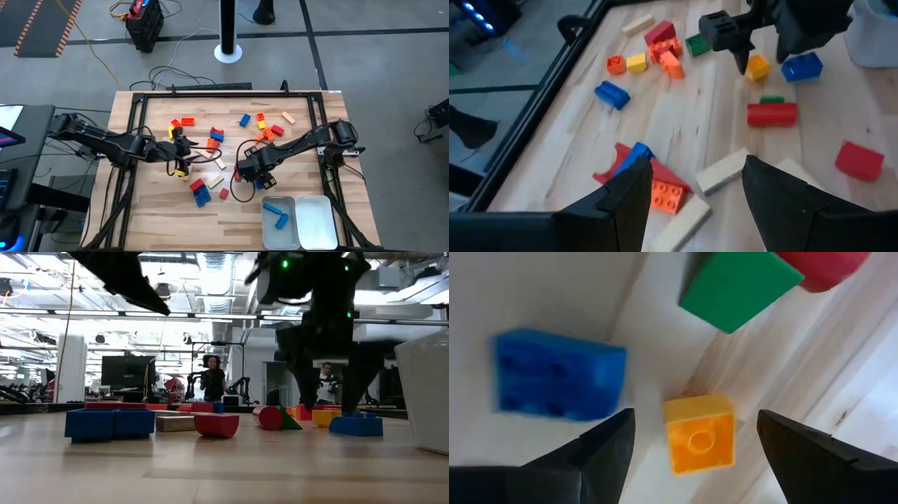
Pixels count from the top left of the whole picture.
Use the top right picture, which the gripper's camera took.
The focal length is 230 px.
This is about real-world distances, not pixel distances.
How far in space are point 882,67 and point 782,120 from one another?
17.7 centimetres

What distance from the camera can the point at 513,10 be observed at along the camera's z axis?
3.12m

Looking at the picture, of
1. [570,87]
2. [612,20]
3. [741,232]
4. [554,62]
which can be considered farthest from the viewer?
[554,62]

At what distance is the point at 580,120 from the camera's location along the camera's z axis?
0.41 m

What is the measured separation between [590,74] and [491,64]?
2978 mm

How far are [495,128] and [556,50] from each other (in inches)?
39.59

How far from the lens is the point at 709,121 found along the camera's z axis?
1.131ft

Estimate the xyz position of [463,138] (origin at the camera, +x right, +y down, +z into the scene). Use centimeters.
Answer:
(-166.4, 8.5, 176.2)

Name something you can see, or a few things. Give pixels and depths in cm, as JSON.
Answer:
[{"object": "yellow block", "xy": [756, 66], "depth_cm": 35.6}]

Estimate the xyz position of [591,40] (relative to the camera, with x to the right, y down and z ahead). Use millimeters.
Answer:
(-212, -221, 567)

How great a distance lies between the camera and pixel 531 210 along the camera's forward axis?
34.4cm

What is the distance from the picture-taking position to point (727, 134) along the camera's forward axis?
1.065ft

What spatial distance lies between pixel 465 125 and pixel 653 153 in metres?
2.12

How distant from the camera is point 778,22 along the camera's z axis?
24.8 cm

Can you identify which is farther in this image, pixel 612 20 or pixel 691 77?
pixel 612 20

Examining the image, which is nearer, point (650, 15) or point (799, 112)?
point (799, 112)

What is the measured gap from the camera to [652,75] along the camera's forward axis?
1.427 ft

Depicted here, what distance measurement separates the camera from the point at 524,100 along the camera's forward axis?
80.20 inches
